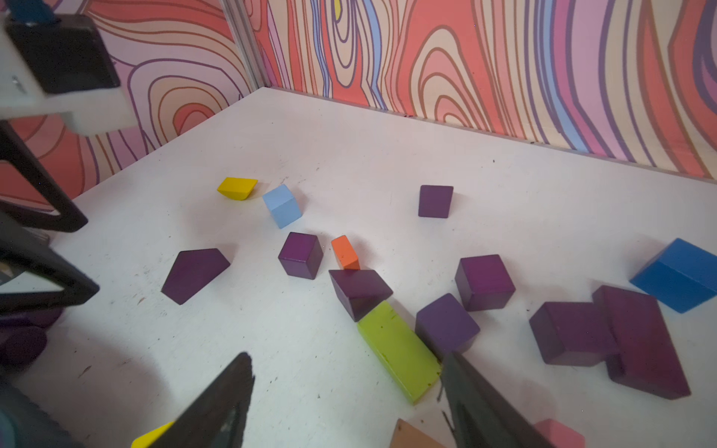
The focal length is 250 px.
- deeper of the point at (596,40) and the green cuboid at (399,350): the point at (596,40)
- deeper of the point at (247,213) and the point at (425,363): the point at (247,213)
- the point at (407,157) distance from lens: 34.4 cm
